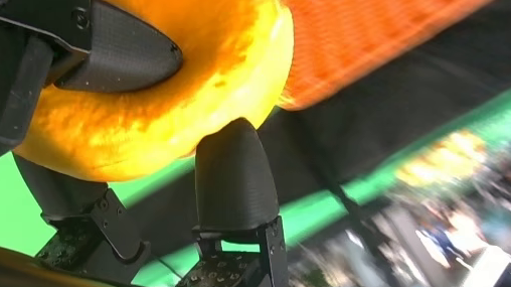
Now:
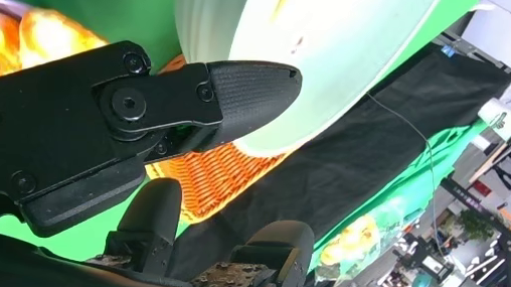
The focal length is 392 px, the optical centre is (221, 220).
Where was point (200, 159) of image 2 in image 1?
[302, 17]
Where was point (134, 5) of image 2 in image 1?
out of view
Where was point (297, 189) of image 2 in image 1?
[388, 87]
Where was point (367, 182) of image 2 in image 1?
[482, 89]
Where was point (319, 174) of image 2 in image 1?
[420, 71]
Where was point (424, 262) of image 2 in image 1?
out of view
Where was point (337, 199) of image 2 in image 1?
[436, 106]
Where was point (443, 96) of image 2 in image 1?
out of view
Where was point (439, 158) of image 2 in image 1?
out of view
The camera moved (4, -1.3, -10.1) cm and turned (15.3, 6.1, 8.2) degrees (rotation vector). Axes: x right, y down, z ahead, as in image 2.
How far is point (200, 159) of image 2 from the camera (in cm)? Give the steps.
In image 1: (302, 17)
Lens distortion: small
Without the rotation = (302, 17) rotated by (-15.3, -6.1, -8.2) degrees = (234, 132)
Parallax in x = 234 - 200 = 34 px
Pixels from centre = 234 - 221 = 13 px
Depth = (focal length * move right - pixels from centre * move ahead) / parallax = (392 * 4 - 13 * (-10.1)) / 34 = (1568 - (-131.3)) / 34 = 1699.3 / 34 = 50.0 cm
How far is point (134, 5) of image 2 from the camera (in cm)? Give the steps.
In image 1: out of view, so can't triangulate
Depth by eye ≈ 32.6 cm
